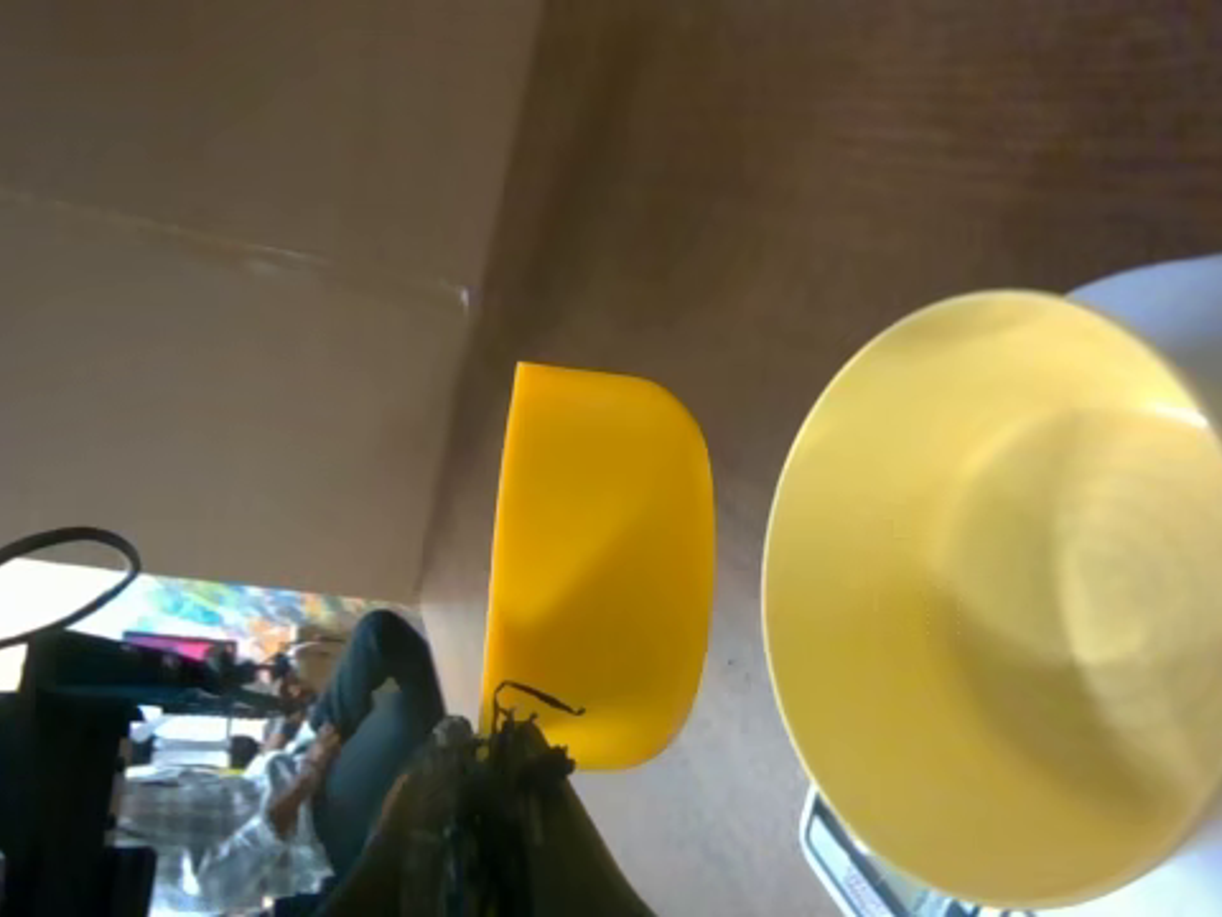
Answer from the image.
### Find the depth of the bright yellow handled scoop at pixel (602, 531). Report lengths in metres.
The depth is 0.121 meters.

### how long is the bright yellow handled scoop at pixel (602, 531) actually, not in the image
Report lengths in metres.
0.061 meters, roughly.

